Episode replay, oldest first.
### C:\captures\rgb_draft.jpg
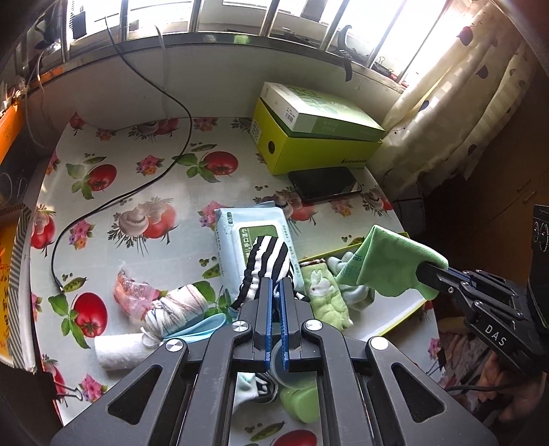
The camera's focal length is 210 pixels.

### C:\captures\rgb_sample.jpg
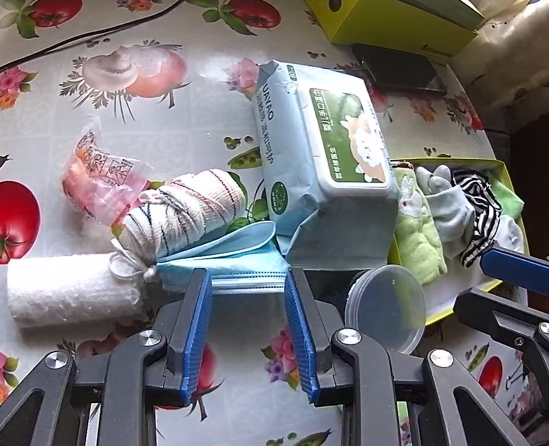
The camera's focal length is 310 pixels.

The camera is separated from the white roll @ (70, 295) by 16.6 cm.
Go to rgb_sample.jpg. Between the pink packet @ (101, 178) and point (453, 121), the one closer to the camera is the pink packet @ (101, 178).
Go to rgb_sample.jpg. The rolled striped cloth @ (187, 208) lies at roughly 18.6 cm from the camera.
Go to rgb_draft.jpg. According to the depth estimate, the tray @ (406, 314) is 30.9 cm from the camera.
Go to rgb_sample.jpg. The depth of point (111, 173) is 18.4 cm.
